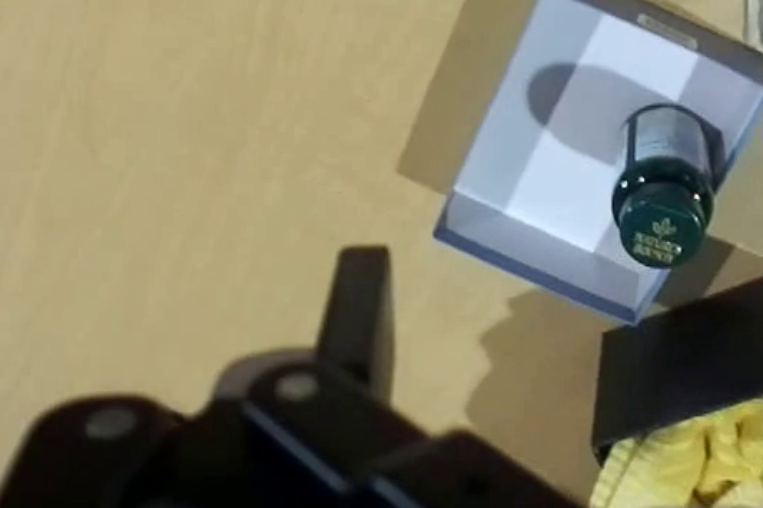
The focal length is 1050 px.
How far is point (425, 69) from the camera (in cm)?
59.4
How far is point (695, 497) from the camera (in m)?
0.564
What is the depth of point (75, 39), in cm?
62.3
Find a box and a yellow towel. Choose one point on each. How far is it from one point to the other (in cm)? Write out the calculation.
Box: pixel (609, 59), depth ≈ 57.3 cm
Yellow towel: pixel (747, 457), depth ≈ 54.8 cm
Difference in the image plane ≈ 22.2 cm
Depth difference = 57.3 - 54.8 = 2.5 cm
Total distance = √(difference in the image plane² + depth difference²) = √(22.2² + 2.5²) = 22.3 cm
